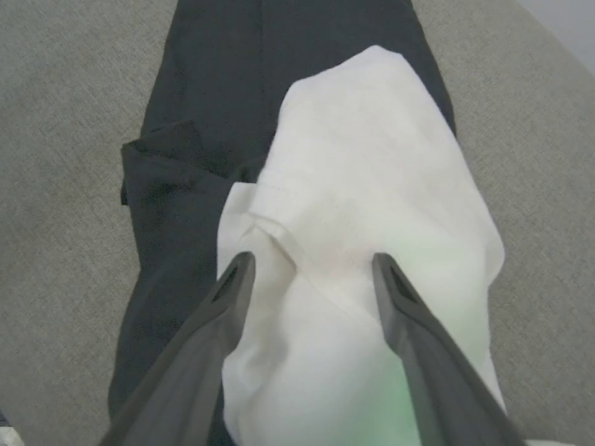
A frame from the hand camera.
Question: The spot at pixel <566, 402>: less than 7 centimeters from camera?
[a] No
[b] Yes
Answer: a

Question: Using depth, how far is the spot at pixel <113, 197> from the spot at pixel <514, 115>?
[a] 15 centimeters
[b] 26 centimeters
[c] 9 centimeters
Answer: b

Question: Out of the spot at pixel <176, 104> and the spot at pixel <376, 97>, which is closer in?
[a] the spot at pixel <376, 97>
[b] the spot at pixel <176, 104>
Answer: a

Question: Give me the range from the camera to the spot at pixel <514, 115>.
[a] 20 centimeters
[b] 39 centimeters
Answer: a

